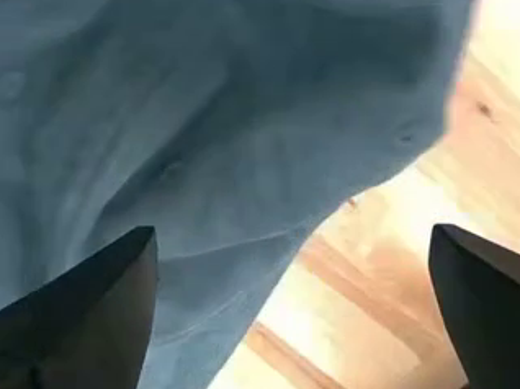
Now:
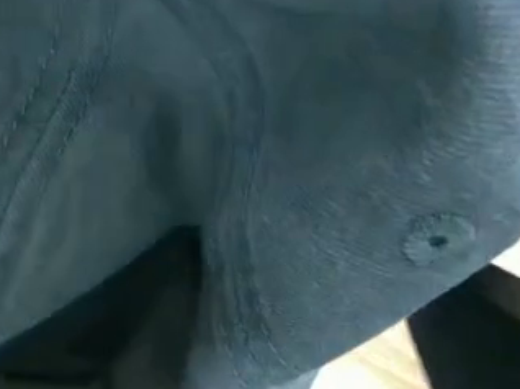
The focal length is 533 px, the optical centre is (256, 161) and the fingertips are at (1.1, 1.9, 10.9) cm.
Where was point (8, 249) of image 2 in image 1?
[105, 154]
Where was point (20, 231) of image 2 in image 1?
[113, 144]
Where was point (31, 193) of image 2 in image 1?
[124, 118]
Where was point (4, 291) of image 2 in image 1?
[96, 181]
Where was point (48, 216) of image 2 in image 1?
[131, 136]
